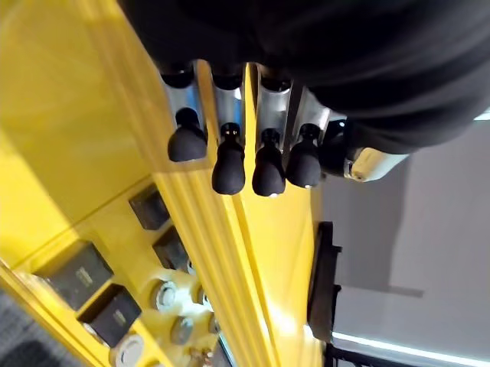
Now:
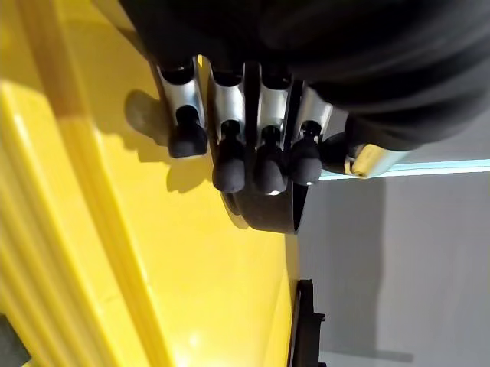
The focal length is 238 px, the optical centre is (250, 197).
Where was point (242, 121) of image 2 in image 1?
moved
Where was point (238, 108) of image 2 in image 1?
moved
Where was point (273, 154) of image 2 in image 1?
on the gripper
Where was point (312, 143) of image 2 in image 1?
on the gripper
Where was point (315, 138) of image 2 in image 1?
on the gripper
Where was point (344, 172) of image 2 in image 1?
on the gripper
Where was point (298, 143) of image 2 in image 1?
on the gripper
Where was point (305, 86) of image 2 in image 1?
on the gripper
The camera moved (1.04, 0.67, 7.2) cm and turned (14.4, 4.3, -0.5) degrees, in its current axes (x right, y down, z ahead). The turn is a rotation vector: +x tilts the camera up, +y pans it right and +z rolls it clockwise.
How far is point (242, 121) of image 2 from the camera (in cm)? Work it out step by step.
Match in image 1: it moved, so can't triangulate
Depth ≈ 10.5 cm
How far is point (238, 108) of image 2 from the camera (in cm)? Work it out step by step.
Match in image 1: it moved, so can't triangulate
Depth ≈ 10.0 cm
